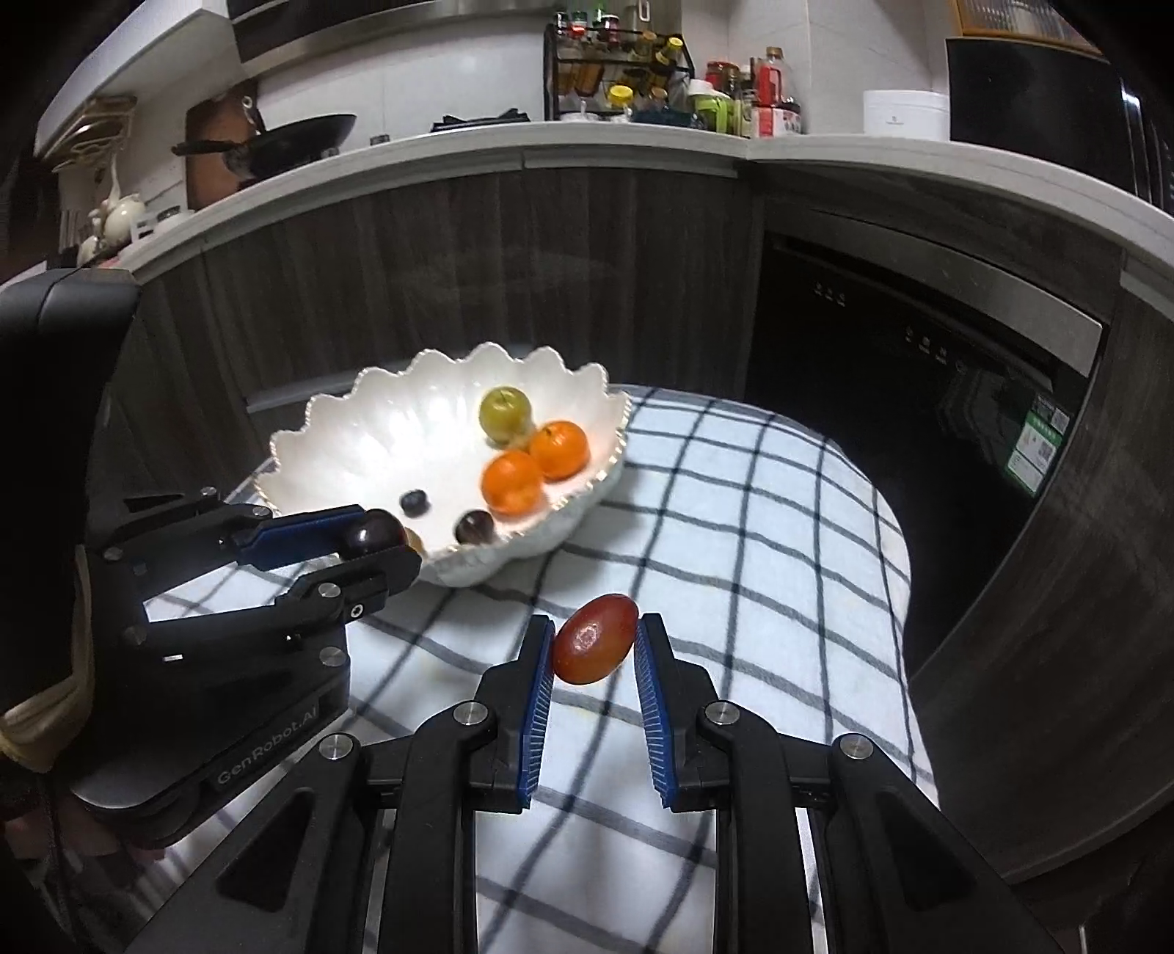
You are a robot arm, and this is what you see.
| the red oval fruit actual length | 29 mm |
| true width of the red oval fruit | 19 mm |
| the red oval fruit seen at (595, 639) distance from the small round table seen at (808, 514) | 262 mm |
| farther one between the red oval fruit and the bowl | the bowl |
